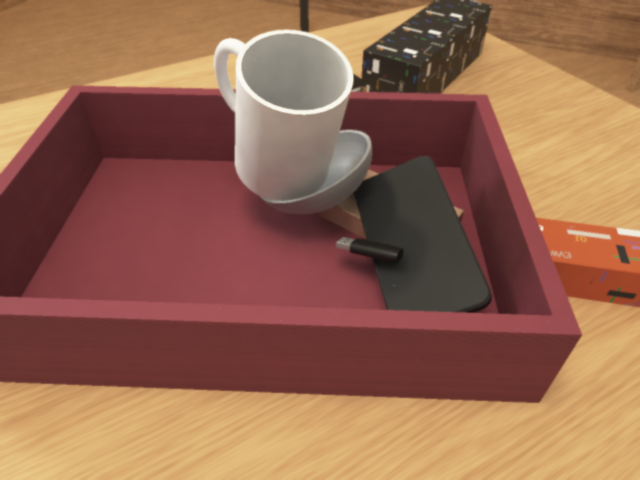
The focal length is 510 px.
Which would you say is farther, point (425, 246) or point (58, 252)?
point (58, 252)

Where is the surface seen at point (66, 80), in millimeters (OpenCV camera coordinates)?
(-1316, -828, 2622)

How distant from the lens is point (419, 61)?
20.69 inches

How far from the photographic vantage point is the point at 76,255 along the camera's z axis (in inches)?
16.16

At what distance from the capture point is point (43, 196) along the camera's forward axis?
404mm

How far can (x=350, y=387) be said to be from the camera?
1.045 feet

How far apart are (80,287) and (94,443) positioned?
0.422 feet

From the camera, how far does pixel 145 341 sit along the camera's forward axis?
0.292 metres

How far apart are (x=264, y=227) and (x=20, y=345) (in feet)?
0.661

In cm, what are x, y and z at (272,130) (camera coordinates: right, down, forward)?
(-3.1, -7.1, 32.8)

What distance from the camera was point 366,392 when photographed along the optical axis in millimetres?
322

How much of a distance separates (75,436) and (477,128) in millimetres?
383

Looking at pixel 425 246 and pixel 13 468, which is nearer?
pixel 13 468

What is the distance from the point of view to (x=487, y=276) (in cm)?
39.6

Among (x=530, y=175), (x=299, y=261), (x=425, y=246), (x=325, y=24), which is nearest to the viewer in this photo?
(x=425, y=246)

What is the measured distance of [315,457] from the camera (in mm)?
298

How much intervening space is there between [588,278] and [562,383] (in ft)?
0.273
